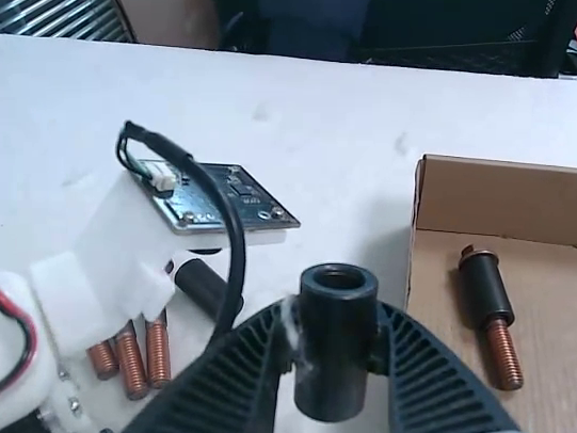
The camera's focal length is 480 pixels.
Physically, the upright sleeve is about 4.2 cm in length.
The real-world width of the upright sleeve is close to 2.1 cm.
When the upright sleeve and the cardboard box are compared by distance to the camera, the closer is the upright sleeve.
